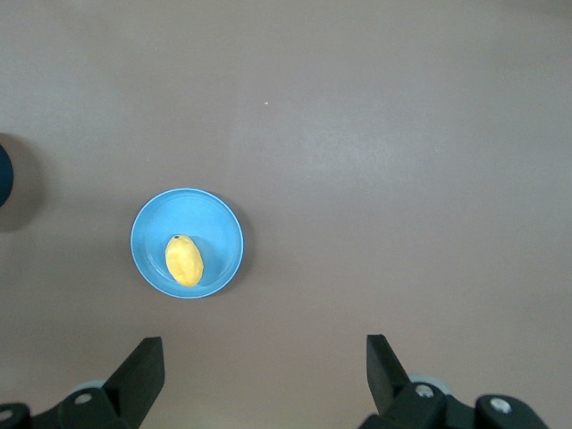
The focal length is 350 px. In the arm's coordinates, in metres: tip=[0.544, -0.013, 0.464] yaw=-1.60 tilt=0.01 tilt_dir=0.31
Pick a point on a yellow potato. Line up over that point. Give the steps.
Yellow potato: pixel (183, 258)
Going straight down, the gripper lands at: (280, 221)
Error right in the image ≈ -0.158 m
Error up in the image ≈ -0.052 m
Image right, in the arm's axes = (cos(yaw), sin(yaw)) = (cos(-1.60), sin(-1.60)) = (-0.029, -1.000)
Image up, in the arm's axes = (-sin(yaw), cos(yaw)) = (1.000, -0.029)
Move = error right × image right + error up × image up = -0.158 × (-0.029, -1.000) + (-0.052) × (1.000, -0.029) = (-0.047, 0.160) m
Target = tip + move = (0.544, -0.013) + (-0.047, 0.160) = (0.497, 0.147) m
Distance to move = √((-0.047)² + 0.160²) = 0.167 m
Lined up to begin with (within 0.02 m)? 0.167 ≥ 0.02, so no
